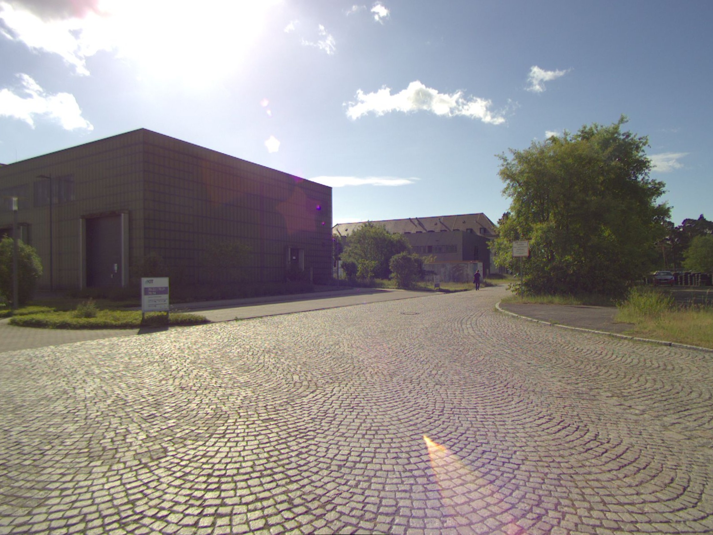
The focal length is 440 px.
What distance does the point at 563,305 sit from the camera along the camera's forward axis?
17395 millimetres

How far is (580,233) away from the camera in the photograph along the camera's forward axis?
23.2 meters

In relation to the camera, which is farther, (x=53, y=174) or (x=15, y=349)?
(x=53, y=174)

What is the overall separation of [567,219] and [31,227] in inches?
1506

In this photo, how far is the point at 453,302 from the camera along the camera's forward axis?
20675mm

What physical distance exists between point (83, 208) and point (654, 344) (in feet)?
112

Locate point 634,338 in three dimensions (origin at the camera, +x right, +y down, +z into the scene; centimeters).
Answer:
(637, 156, 1012)

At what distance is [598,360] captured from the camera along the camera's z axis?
7772 mm

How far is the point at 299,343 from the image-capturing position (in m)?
9.32

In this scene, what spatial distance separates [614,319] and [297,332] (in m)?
9.07

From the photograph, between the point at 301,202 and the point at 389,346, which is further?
the point at 301,202

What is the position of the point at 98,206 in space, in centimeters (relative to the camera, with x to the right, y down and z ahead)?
(-1792, -407, 3022)

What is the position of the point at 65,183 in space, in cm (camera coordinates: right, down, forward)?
(-2139, -590, 3194)

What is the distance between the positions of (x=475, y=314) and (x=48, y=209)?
32706mm

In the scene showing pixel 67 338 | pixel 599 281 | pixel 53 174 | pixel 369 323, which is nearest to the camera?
pixel 67 338

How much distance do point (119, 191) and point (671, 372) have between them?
30811 mm

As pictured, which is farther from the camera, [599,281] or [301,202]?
[301,202]

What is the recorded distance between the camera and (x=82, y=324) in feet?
39.2

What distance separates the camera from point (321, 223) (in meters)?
46.5

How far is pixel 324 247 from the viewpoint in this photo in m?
46.5

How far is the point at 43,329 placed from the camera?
11267mm

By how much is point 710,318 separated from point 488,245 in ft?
50.8

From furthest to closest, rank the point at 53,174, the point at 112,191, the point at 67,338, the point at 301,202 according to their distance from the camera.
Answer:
the point at 301,202 > the point at 53,174 > the point at 112,191 > the point at 67,338
